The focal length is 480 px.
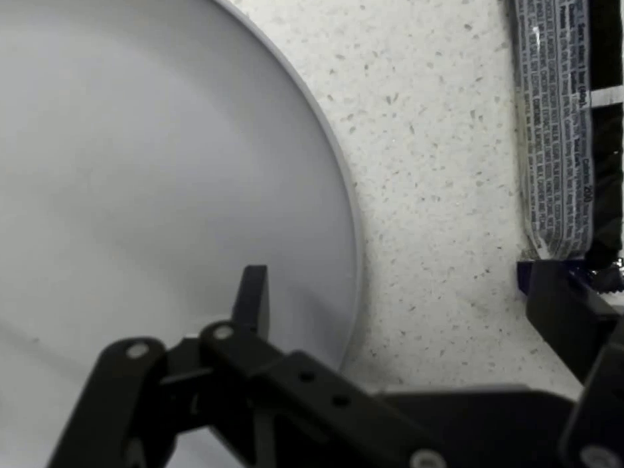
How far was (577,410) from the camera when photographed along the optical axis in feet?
0.261

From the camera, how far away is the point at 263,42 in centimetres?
17.8

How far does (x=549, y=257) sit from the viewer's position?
0.664ft

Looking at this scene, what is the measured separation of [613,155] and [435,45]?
0.080 metres

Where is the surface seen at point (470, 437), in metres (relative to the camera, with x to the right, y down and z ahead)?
(0.027, 0.034, 0.083)

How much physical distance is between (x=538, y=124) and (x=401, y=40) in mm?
62

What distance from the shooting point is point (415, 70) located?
0.195 metres

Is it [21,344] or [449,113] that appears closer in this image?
[449,113]

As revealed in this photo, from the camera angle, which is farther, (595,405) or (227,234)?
(227,234)

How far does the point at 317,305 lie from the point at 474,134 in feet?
0.326

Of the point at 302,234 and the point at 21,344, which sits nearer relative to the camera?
the point at 302,234

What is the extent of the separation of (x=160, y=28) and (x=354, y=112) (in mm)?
83

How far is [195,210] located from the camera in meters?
0.209

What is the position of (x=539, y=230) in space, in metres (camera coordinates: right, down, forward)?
(0.091, -0.001, 0.195)

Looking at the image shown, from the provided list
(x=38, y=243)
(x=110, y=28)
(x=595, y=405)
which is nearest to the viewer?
(x=595, y=405)

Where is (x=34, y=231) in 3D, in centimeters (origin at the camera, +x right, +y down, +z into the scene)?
(-12.2, -0.1, 21.3)

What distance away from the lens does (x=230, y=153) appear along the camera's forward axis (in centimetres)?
20.1

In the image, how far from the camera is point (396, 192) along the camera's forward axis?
21.0cm

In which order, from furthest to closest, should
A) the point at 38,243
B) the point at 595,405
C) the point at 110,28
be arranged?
the point at 38,243 → the point at 110,28 → the point at 595,405

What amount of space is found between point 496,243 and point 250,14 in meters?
0.142

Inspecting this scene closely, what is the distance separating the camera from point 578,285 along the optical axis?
0.461 ft

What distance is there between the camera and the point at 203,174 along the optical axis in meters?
0.204

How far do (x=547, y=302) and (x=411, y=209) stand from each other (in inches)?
2.96
